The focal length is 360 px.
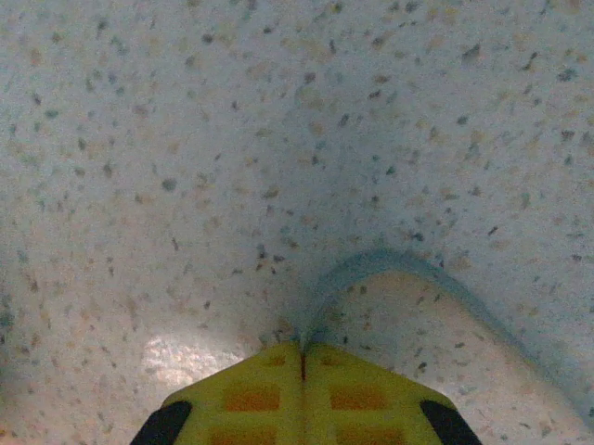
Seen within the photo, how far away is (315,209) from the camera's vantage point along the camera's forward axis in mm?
84

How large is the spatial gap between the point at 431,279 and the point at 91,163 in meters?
0.09

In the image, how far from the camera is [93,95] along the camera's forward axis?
83 mm

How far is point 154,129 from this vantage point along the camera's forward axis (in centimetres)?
8.3

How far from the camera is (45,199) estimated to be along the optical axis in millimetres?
90

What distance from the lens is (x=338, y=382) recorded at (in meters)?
0.07

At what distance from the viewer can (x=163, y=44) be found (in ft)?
0.26

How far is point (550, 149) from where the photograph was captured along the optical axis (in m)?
0.08

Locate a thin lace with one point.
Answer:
(376, 262)

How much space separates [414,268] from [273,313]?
3.6cm

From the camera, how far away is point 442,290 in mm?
86

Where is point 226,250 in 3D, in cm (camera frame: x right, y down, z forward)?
(-1.7, 0.6, 8.9)

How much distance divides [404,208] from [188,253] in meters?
0.05

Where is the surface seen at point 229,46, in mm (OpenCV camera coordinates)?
(-15, -39, 78)

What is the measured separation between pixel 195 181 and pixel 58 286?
49 mm
